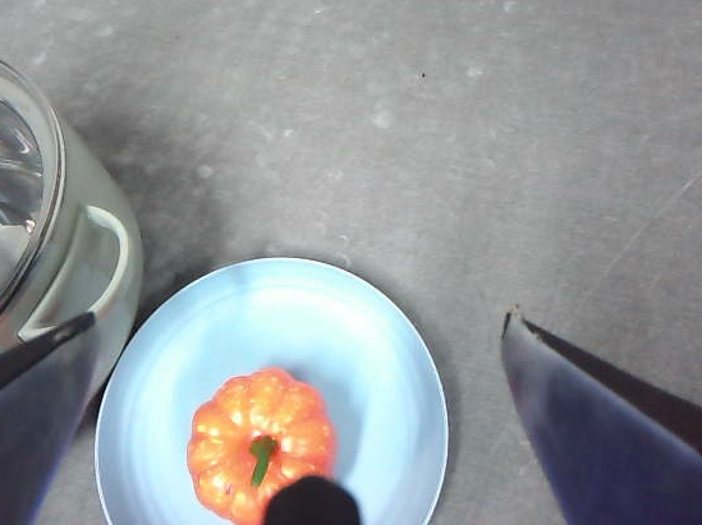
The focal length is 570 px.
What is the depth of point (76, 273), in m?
0.285
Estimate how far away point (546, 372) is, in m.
0.110
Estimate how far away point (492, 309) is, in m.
0.372
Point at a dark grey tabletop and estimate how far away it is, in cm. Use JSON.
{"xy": [395, 65], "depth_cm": 48.1}
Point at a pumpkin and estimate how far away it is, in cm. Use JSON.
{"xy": [261, 441], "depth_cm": 28.7}
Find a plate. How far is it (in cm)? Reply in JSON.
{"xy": [357, 332], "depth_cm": 36.5}
